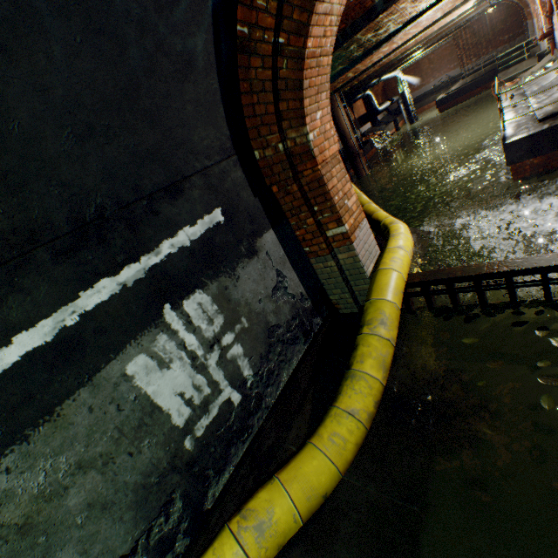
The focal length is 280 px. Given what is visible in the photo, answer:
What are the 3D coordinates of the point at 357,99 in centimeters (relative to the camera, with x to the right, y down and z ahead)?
(745, -1711, 2664)

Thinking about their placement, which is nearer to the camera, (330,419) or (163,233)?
(163,233)

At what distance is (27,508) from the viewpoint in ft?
5.49

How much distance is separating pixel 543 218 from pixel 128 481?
12.0m

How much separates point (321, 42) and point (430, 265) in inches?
148

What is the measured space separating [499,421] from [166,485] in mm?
3001

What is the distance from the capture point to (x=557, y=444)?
2.27 m

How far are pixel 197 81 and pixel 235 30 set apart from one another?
0.70 meters

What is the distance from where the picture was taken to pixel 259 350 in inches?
125

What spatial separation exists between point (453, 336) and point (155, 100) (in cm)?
417

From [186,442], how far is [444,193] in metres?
24.0

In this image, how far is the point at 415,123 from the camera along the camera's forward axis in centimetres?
3125

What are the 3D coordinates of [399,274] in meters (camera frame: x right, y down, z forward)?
(1.57, -0.06, 3.62)

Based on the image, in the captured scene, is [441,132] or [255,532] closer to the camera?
[255,532]

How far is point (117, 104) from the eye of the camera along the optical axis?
6.61 feet

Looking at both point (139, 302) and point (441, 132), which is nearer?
point (139, 302)

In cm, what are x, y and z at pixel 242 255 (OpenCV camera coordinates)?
(-41, -27, 316)

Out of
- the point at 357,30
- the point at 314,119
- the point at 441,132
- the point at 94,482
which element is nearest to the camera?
the point at 94,482

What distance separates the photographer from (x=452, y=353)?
11.3ft

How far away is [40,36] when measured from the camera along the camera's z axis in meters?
1.54

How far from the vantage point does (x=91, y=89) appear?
1.85 metres

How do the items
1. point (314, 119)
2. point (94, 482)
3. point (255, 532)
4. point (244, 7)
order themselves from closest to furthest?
point (94, 482) < point (255, 532) < point (244, 7) < point (314, 119)

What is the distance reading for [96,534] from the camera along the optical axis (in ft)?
6.23
